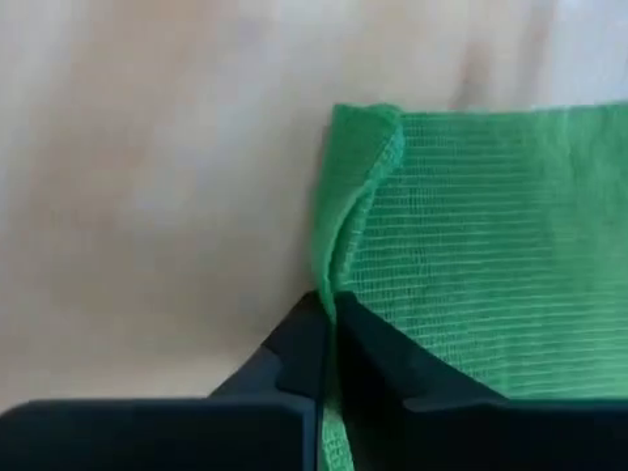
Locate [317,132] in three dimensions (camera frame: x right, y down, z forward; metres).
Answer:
(0.001, -0.027, 0.111)

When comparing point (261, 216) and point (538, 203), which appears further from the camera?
point (538, 203)

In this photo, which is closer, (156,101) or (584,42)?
(156,101)

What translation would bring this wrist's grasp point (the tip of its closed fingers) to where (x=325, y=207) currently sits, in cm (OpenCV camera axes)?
(-0.1, -2.6, 0.0)

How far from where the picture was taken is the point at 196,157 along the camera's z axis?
0.101m

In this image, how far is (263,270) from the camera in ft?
0.342

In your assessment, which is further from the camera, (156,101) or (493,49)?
(493,49)

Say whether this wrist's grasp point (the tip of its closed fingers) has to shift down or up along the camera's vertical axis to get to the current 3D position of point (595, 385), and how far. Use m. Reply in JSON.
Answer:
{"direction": "down", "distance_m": 0.026}

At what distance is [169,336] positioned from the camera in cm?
9.7

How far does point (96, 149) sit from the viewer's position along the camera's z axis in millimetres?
94

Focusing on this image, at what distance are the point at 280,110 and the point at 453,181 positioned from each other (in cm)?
5.3

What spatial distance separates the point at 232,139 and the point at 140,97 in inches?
0.92

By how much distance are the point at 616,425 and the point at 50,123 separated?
0.109m

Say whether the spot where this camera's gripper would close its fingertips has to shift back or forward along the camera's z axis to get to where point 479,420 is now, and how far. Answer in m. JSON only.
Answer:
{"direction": "back", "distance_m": 0.070}

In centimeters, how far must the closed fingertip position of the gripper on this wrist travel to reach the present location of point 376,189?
3.4

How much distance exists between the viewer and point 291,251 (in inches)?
4.21

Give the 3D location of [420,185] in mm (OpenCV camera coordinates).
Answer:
(29, -14, 120)

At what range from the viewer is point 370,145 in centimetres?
11.2

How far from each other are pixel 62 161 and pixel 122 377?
1.99 inches

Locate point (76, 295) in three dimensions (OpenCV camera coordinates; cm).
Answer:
(-5.3, 1.3, 9.1)

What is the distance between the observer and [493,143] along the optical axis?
0.419 feet

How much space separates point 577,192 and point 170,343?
0.126 meters

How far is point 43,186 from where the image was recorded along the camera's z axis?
91 millimetres

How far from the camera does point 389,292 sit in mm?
115

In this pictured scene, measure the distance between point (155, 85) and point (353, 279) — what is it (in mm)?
69
